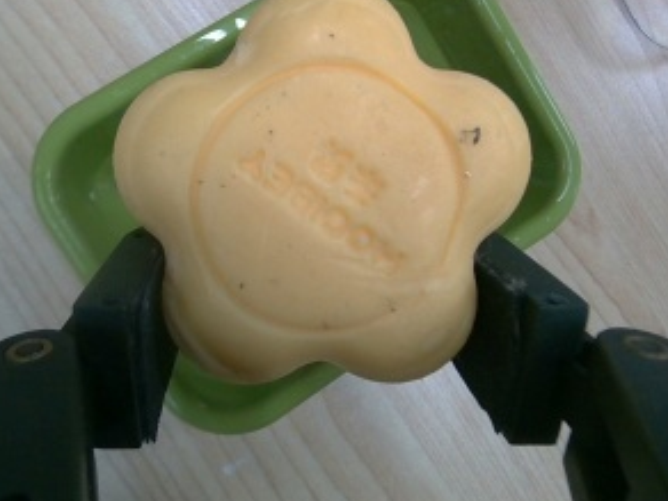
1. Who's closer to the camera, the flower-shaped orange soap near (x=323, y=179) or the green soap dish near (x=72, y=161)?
The flower-shaped orange soap is closer.
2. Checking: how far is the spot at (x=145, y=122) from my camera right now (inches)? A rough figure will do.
Looks like 3 in.
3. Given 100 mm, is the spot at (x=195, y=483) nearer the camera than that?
Nope.
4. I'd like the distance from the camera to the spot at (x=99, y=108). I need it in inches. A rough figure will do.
4 in, roughly.
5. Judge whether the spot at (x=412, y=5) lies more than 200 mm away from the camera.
Nope.
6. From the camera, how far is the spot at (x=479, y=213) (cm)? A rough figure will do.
8 cm from the camera.
